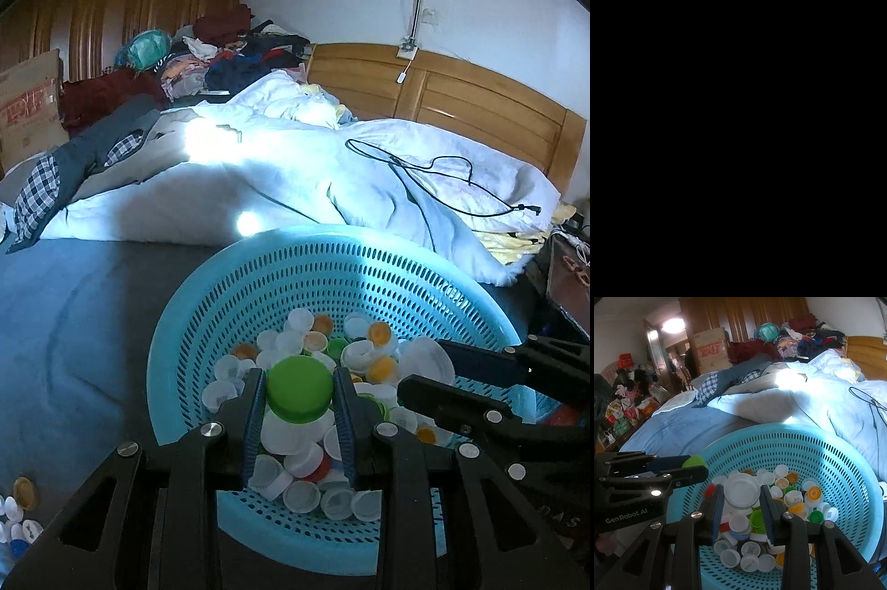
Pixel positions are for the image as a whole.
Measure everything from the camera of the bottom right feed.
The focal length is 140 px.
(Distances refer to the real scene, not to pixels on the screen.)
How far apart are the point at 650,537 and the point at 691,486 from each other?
0.653 feet

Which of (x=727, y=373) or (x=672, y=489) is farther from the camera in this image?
(x=727, y=373)

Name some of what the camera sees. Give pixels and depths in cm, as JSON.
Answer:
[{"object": "round turquoise basket", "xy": [844, 454], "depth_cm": 22.2}, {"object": "large white cap", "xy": [742, 493], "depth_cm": 11.0}]

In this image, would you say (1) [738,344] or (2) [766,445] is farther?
(1) [738,344]

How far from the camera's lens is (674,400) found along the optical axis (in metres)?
1.135

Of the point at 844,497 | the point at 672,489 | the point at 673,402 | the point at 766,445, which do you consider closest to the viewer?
the point at 672,489

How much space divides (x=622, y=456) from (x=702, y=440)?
1.344 ft

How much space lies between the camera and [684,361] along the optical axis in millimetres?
2503

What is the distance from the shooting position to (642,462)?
131 millimetres

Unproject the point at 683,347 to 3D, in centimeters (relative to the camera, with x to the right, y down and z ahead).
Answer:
(-123.9, -212.8, 232.8)

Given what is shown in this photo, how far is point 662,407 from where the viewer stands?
1081mm

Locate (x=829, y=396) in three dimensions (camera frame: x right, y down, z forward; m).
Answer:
(0.340, -0.188, 0.434)

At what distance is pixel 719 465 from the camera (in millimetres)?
307

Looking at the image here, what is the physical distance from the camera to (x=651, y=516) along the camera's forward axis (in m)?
0.069

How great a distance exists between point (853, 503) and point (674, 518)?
305 millimetres

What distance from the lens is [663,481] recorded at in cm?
9.7

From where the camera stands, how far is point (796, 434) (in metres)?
0.306

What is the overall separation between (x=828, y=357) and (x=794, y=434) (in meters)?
1.172
